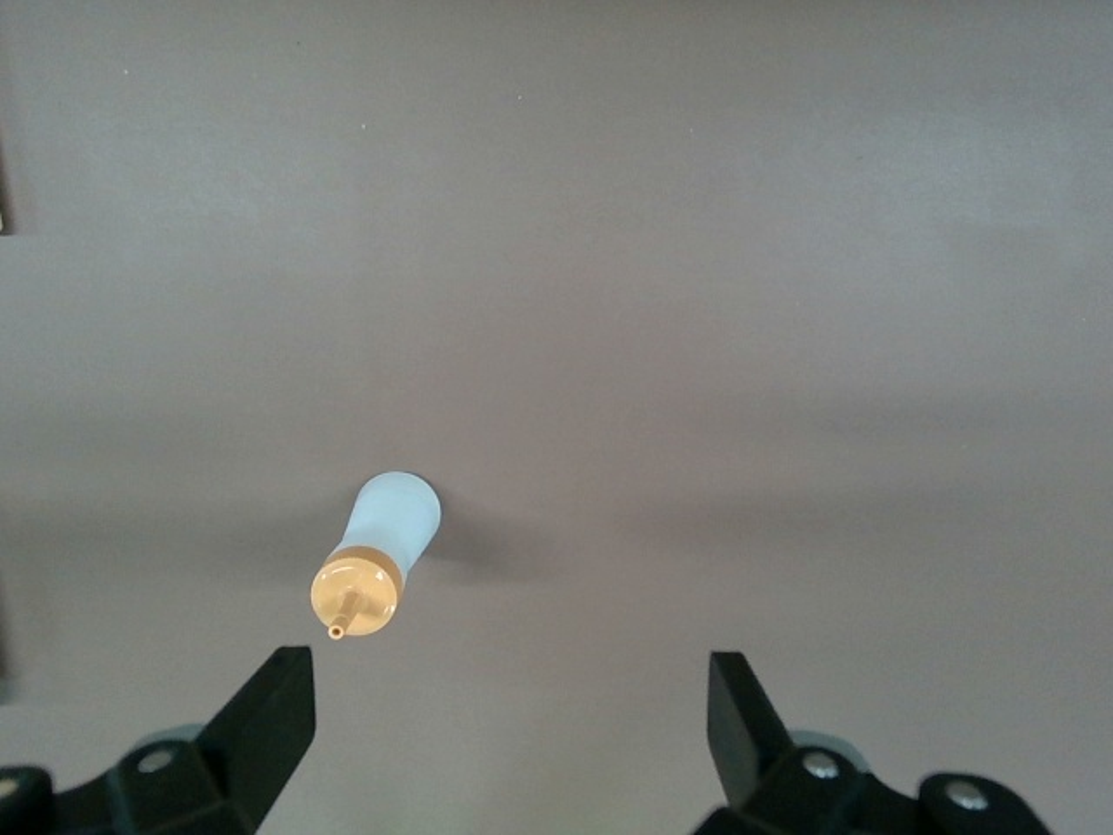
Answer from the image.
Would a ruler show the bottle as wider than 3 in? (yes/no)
No
